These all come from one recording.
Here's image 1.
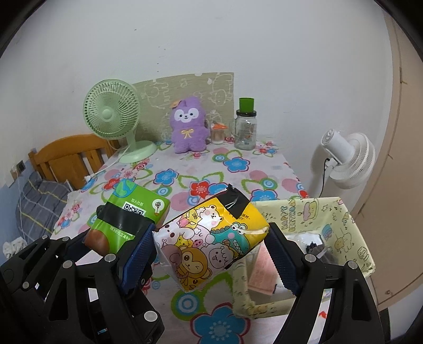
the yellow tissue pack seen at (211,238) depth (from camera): 0.103 m.
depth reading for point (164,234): 0.104 m.
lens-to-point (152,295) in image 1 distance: 0.209 m.
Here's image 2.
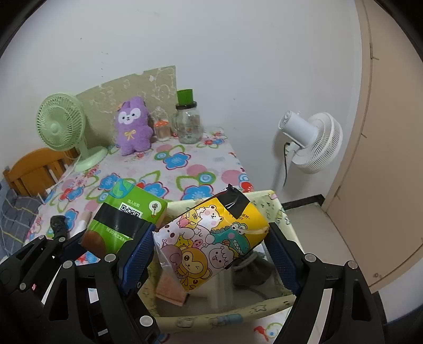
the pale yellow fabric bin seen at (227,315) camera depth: 0.108 m.
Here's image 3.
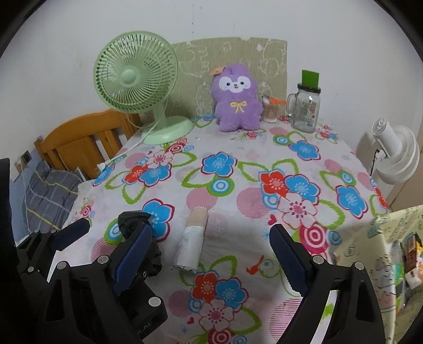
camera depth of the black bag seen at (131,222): 0.214 m.
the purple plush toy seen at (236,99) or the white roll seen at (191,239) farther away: The purple plush toy.
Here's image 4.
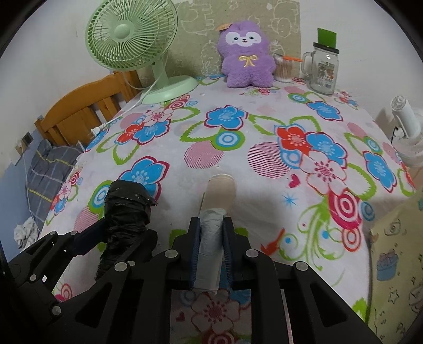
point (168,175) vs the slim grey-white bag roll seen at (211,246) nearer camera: The slim grey-white bag roll seen at (211,246).
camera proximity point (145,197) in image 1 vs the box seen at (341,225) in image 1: Point (145,197) in image 1.
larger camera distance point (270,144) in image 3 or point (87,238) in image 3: Point (270,144) in image 3.
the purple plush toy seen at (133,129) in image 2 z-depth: 0.513 m.
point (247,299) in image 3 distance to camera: 0.153 m.
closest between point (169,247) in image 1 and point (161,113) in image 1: Point (169,247) in image 1.
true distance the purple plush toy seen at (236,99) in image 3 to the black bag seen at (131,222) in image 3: 0.389 m.
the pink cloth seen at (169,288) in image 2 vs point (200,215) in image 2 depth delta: 0.061 m.
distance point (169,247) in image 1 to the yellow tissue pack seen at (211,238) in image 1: 0.029 m.
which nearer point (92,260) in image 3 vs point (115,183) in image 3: Point (92,260) in image 3.
